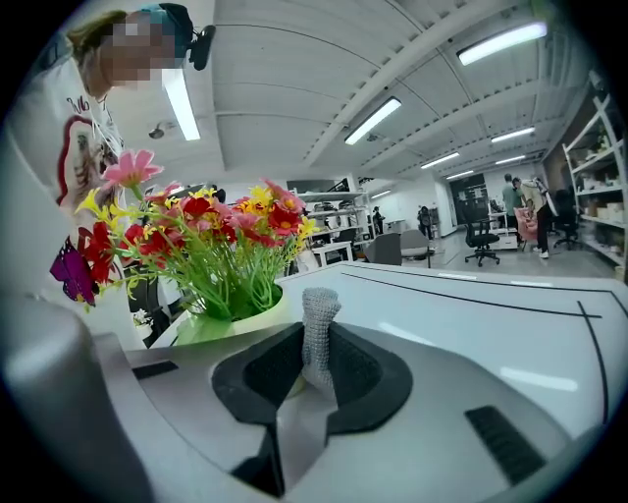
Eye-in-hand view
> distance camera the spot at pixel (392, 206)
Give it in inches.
It's 180.0 inches away.
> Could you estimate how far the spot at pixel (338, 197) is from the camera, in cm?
Roughly 369.2 centimeters from the viewpoint.
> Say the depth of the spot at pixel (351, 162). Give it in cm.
393.0 centimeters from the camera.
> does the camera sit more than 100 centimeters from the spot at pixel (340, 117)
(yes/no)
Yes.
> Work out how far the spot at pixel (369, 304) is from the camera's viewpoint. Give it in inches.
Its depth is about 9.5 inches.
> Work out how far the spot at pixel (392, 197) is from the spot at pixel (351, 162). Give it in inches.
It's about 73.0 inches.
